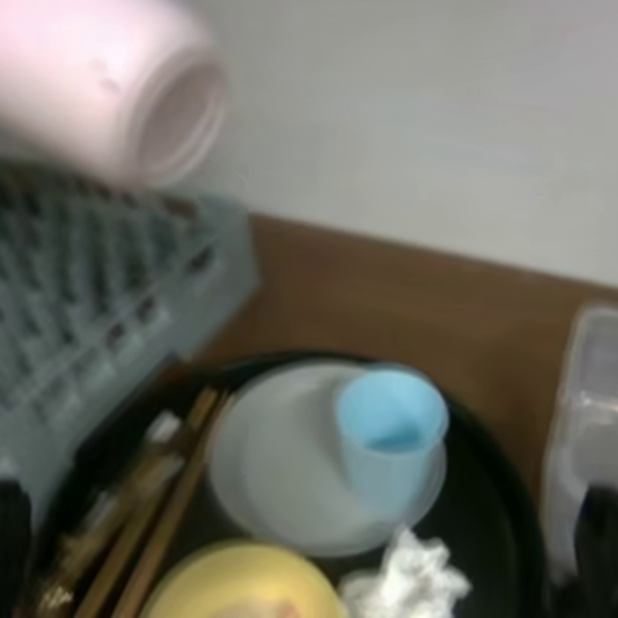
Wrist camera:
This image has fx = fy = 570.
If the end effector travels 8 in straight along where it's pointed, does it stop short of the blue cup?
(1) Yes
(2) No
1
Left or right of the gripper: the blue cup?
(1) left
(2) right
2
